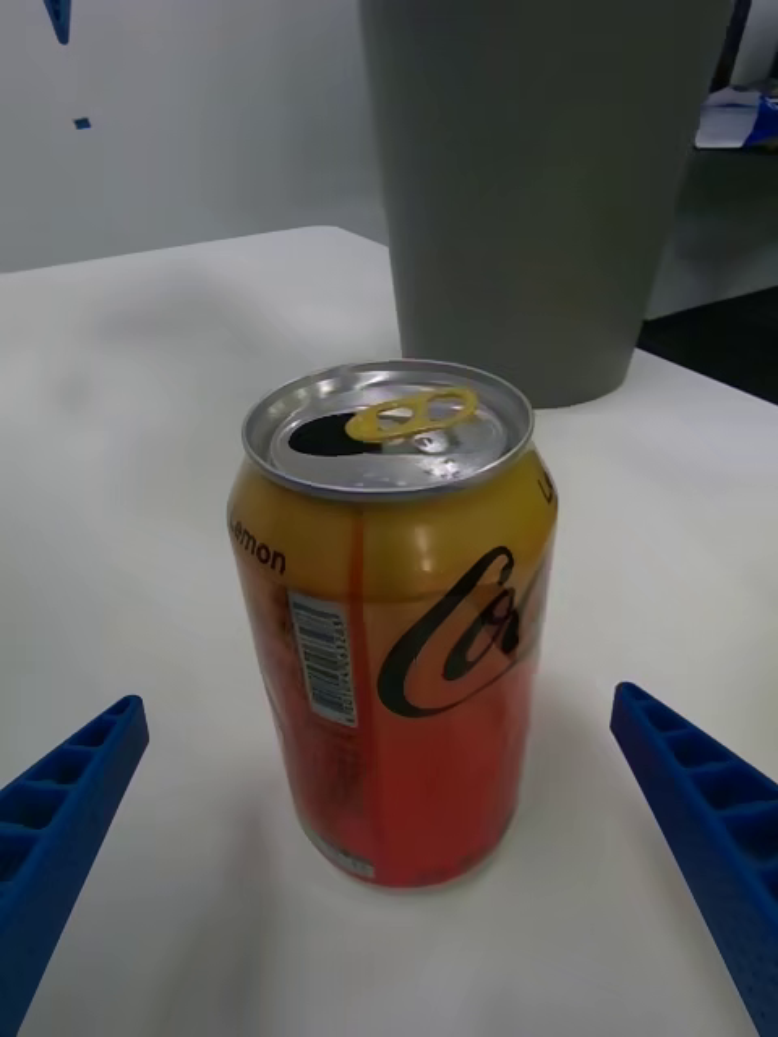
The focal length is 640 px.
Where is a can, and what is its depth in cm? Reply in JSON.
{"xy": [393, 567], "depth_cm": 10.3}
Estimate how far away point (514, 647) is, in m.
0.12
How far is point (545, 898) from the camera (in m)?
0.16
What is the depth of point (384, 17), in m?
0.32
